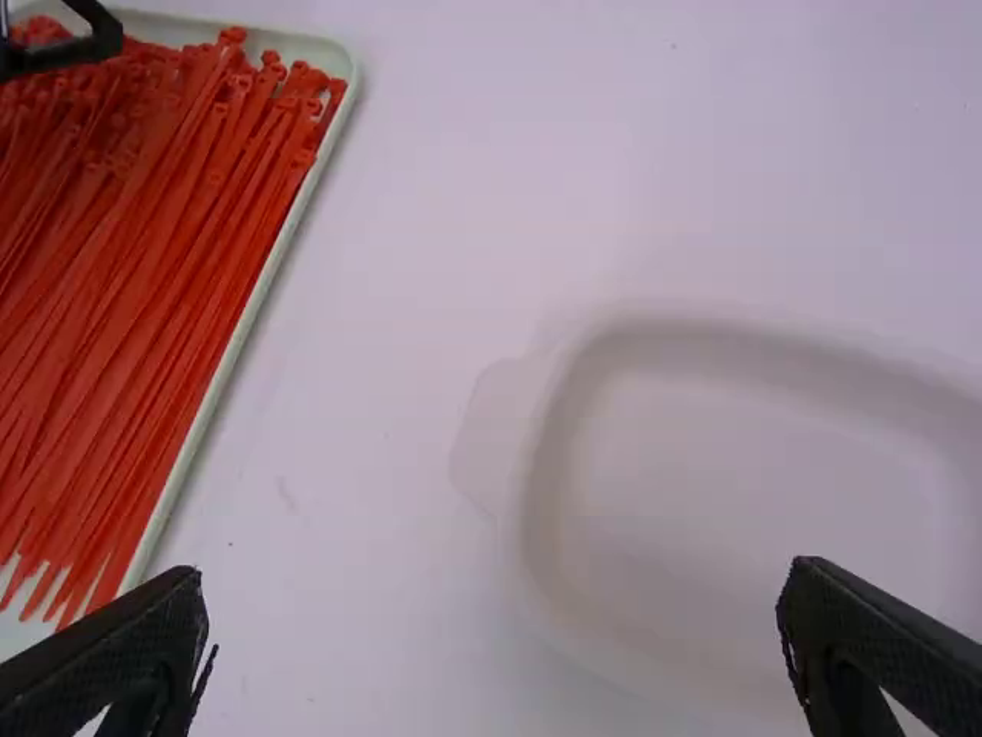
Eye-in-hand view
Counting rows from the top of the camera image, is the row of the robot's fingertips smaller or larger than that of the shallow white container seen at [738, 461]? Larger.
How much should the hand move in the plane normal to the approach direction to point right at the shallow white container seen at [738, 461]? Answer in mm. Right 104 millimeters / down 72 millimeters.
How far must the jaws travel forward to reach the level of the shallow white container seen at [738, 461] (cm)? 14.5 centimeters.
